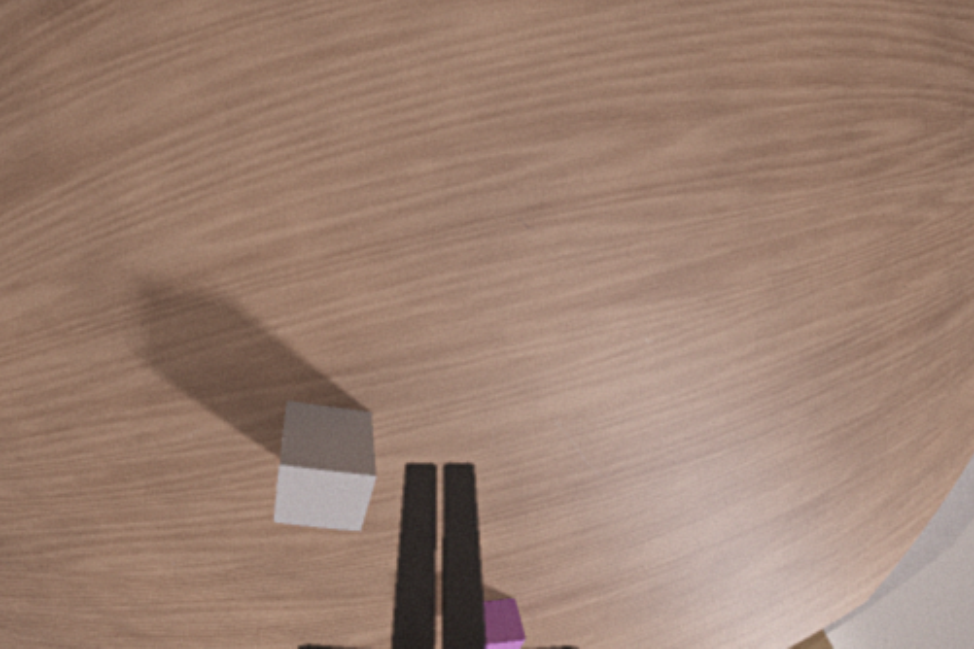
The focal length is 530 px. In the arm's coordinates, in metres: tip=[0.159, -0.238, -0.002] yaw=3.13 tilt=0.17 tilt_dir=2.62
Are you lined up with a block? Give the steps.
Block: pixel (325, 467)
Spot straight below the gripper: (409, 329)
Offset right in the picture ~ -0.026 m
Offset up in the picture ~ -0.025 m
Picture right, in the arm's axes = (cos(yaw), sin(yaw)) = (cos(3.13), sin(3.13)) = (-1.000, 0.012)
Picture up, in the arm's axes = (-sin(yaw), cos(yaw)) = (-0.012, -1.000)
Move = offset right * picture right + offset up * picture up = -0.026 * (-1.000, 0.012) + (-0.025) * (-0.012, -1.000) = (0.026, 0.025) m
New position = tip + move = (0.159, -0.238) + (0.026, 0.025) = (0.185, -0.213) m
Length of the move = sqrt(0.026**2 + 0.025**2) = 0.036 m
Lined up (within 0.02 m)? 0.036 >= 0.02, so no
